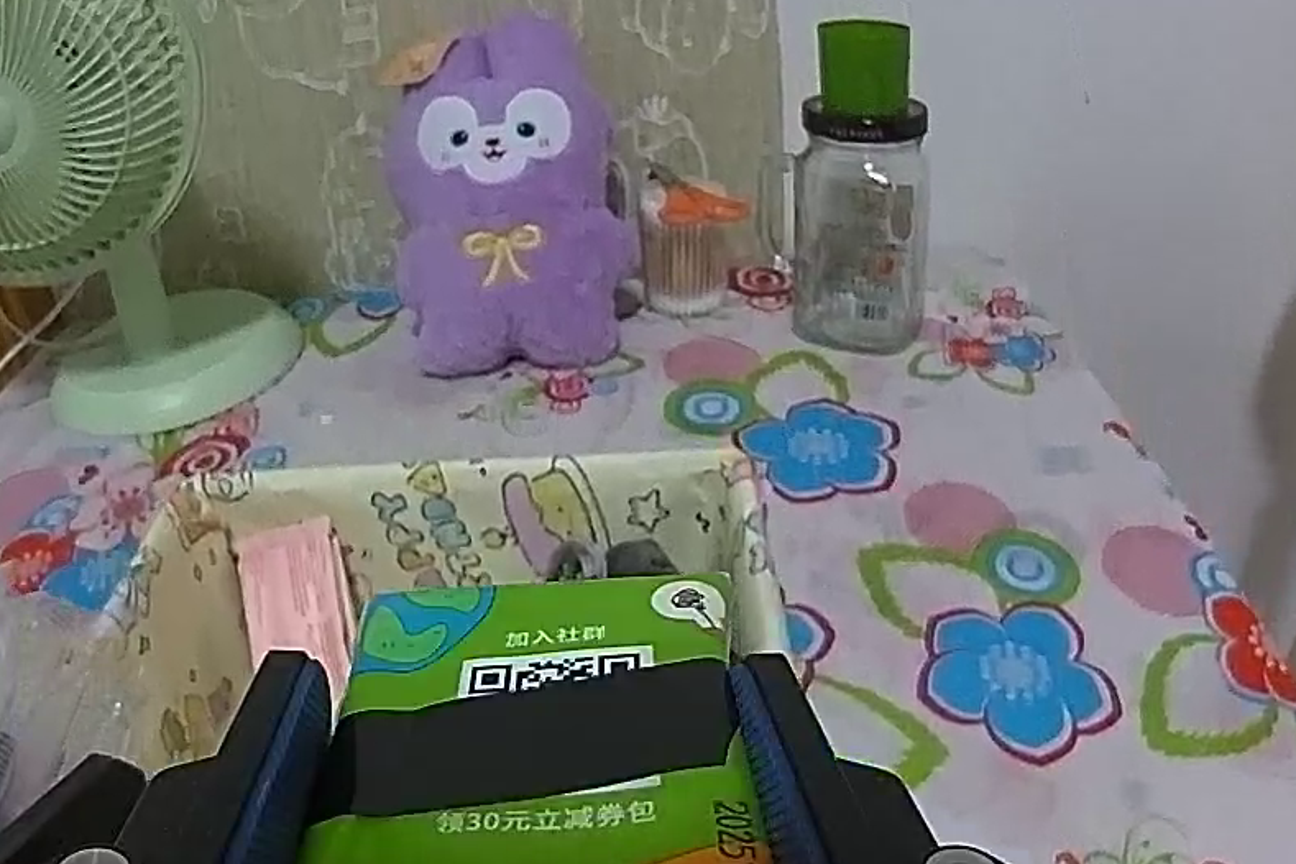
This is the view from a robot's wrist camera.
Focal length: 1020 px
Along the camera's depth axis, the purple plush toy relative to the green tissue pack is farther.
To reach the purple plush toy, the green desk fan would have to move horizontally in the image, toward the right.
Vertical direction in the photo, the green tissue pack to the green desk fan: up.
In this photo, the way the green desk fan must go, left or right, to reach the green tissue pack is right.
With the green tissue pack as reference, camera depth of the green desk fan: farther.
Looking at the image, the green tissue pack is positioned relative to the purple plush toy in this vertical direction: down.
